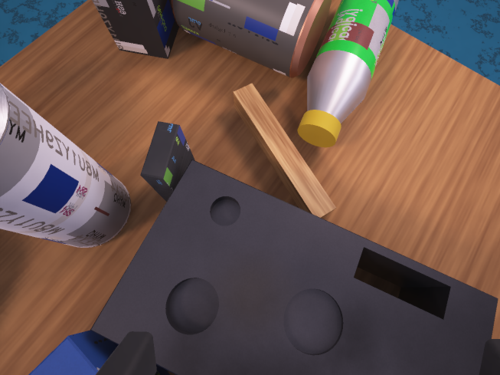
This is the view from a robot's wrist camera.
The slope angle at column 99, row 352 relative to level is 90 deg.
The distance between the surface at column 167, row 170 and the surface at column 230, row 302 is 77 millimeters.
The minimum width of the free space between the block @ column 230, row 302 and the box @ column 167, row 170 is 4 millimeters.
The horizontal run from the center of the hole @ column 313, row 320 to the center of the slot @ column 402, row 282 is 52 millimeters.
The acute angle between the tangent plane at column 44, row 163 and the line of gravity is 0 deg.
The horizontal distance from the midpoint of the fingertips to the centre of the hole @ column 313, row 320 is 12 millimeters.
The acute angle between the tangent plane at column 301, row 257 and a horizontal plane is 0 deg.
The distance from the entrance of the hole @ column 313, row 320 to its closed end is 3 millimeters.
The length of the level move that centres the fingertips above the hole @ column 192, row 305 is 51 millimeters.
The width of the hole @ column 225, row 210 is 17 millimeters.
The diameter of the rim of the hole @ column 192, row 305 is 26 millimeters.
